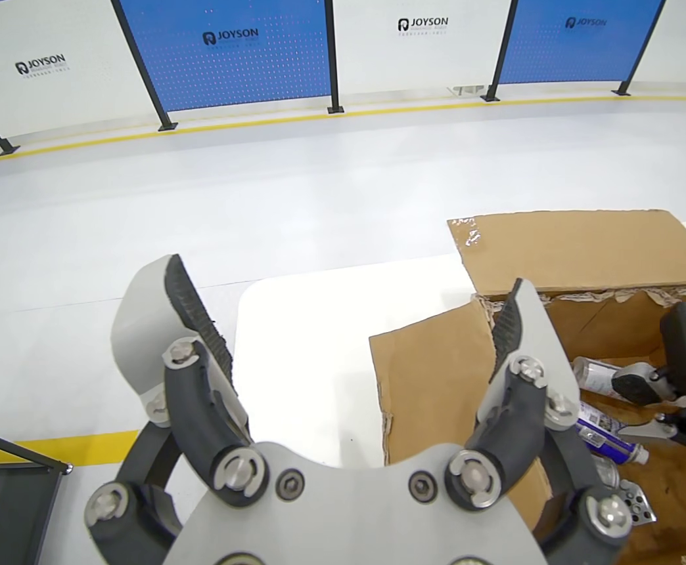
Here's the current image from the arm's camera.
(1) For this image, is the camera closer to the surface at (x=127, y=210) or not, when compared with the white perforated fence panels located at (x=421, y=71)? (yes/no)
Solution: Yes.
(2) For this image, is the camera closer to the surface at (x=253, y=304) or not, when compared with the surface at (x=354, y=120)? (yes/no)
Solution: Yes.
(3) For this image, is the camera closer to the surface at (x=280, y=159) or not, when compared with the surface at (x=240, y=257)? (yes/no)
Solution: No.
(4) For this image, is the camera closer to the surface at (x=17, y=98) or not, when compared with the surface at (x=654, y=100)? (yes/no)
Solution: Yes.
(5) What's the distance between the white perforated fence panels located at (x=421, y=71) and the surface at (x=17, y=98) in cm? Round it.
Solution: Roughly 324 cm.
